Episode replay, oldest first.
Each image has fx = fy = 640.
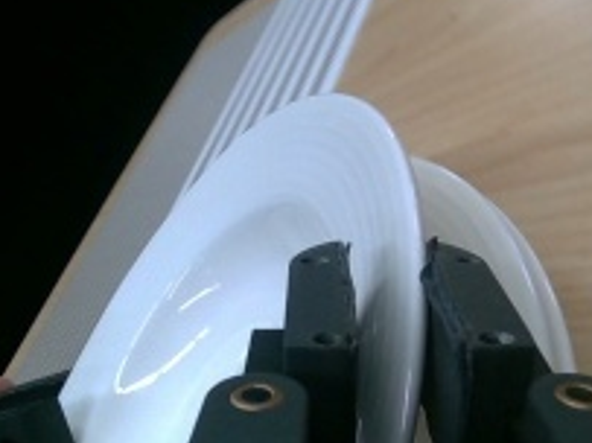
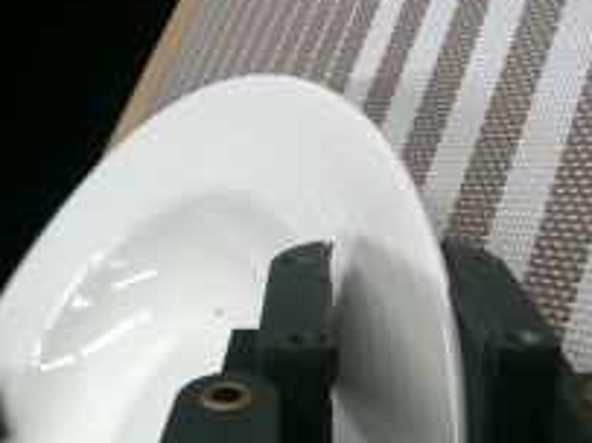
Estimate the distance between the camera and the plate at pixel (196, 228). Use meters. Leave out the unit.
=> 0.176
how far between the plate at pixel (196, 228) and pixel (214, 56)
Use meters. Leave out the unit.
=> 0.130
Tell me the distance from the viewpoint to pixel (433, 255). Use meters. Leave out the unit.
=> 0.081
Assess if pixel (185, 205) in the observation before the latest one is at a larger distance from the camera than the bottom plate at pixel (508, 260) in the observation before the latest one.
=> yes
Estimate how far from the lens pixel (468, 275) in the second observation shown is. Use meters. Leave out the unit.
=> 0.085
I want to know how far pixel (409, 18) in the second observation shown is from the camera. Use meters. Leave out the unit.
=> 0.185
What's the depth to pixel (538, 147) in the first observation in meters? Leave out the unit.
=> 0.209
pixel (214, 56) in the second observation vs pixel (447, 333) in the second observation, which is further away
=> pixel (214, 56) in the second observation
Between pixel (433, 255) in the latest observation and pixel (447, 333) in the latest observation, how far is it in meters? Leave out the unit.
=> 0.011
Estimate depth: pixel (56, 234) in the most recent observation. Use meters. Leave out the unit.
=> 0.218
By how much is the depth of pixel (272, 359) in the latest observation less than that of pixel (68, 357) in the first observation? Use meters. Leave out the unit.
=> 0.369
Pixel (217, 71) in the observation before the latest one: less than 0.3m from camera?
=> no
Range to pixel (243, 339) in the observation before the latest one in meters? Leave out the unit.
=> 0.206
